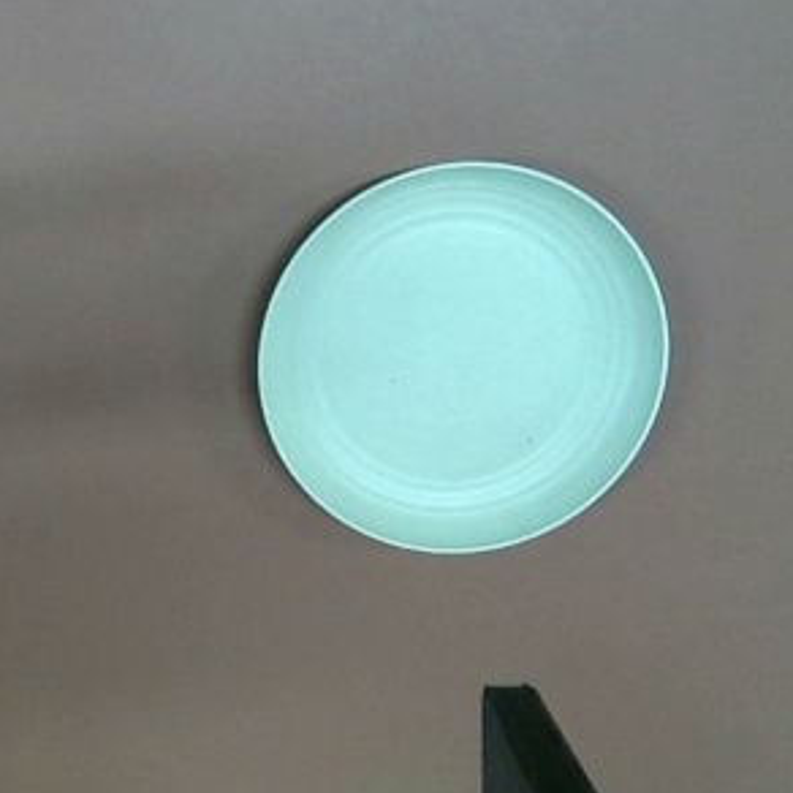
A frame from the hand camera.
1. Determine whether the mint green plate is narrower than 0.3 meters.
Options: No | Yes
Yes
